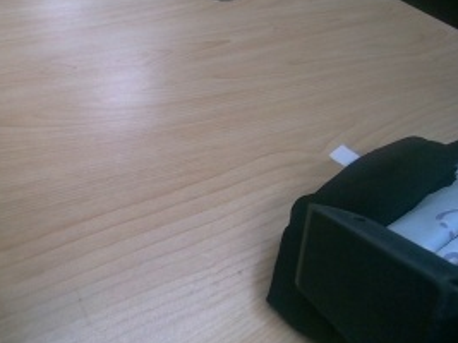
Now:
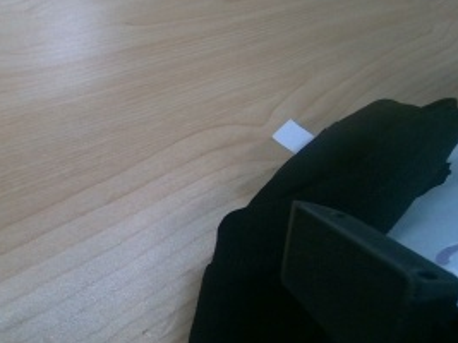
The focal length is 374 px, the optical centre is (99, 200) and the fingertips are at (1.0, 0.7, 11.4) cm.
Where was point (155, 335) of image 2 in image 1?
[246, 274]
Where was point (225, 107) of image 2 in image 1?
[291, 138]
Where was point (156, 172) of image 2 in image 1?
[243, 177]
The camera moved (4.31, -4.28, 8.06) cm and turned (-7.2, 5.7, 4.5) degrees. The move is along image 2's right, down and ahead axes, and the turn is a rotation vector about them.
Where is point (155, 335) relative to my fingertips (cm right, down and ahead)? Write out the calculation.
Same point in image 1: (246, 274)
Lens distortion: small
Without the rotation = (246, 274) rotated by (7.2, -5.7, -4.5) degrees = (206, 215)
Disparity in y = 215 - 335 = -120 px
Pixels from centre = 215 - 200 = 15 px
Depth = (focal length * move down - pixels from centre * move ahead) / disparity = (374 * (-4.28) - 15 * 8.06) / (-120) = (-1600.72 - 120.9) / (-120) = -1721.62 / (-120) = 14.3 cm
Right of the camera = (x - centre x) * depth / focal length = (155 - 99) * 14.3 / 374 = 2.1 cm
Down from the camera = (y - centre y) * depth / focal length = (335 - 200) * 14.3 / 374 = 5.2 cm
Offset = (right, down, depth) - fingertips = (2.1, 5.2, 14.3) - (1.0, 0.7, 11.4) = (1.1, 4.5, 2.9) cm
Is that point where the fingertips would close? no
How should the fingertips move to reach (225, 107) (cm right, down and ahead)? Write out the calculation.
Same point in image 1: (291, 138)
Lens distortion: small
Without the rotation = (291, 138) rotated by (7.2, -5.7, -4.5) degrees = (244, 79)
Disparity in y = 79 - 107 = -28 px
Pixels from centre = 79 - 200 = -121 px
Depth = (focal length * move down - pixels from centre * move ahead) / disparity = (374 * (-4.28) - (-121) * 8.06) / (-28) = (-1600.72 - (-975.26)) / (-28) = -625.46 / (-28) = 22.3 cm
Right of the camera = (x - centre x) * depth / focal length = (225 - 99) * 22.3 / 374 = 7.5 cm
Down from the camera = (y - centre y) * depth / focal length = (107 - 200) * 22.3 / 374 = -5.5 cm
Offset = (right, down, depth) - fingertips = (7.5, -5.5, 22.3) - (1.0, 0.7, 11.4) = (6.5, -6.2, 10.9) cm
Is that point where the fingertips would close? no
